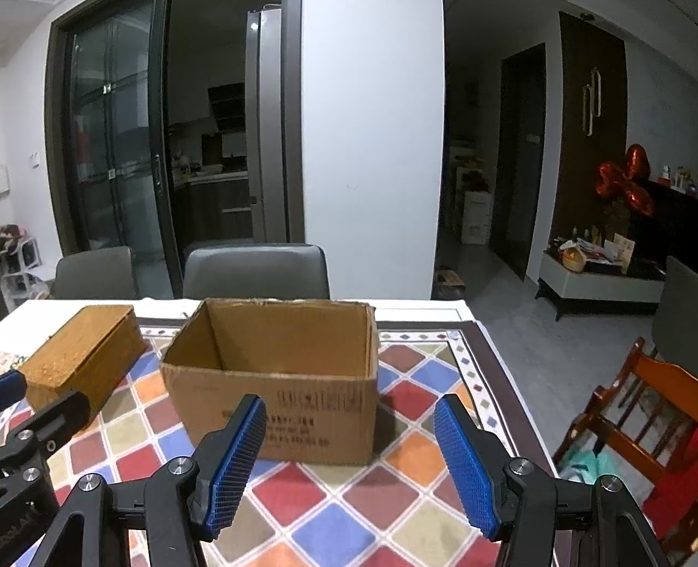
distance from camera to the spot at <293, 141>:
131 centimetres
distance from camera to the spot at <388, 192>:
140 centimetres
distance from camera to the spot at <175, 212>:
161 centimetres
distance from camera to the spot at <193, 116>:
311 centimetres
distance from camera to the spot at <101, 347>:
44 centimetres
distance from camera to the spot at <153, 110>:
129 centimetres
